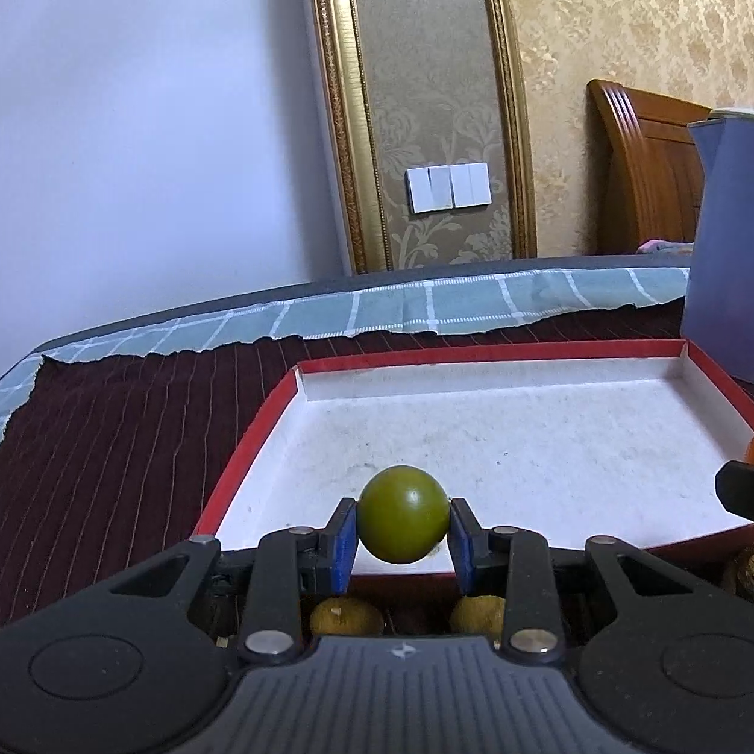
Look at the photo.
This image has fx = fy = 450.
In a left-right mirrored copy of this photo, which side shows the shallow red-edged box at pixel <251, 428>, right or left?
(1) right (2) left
1
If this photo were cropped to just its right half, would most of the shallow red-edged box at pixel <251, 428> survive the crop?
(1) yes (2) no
2
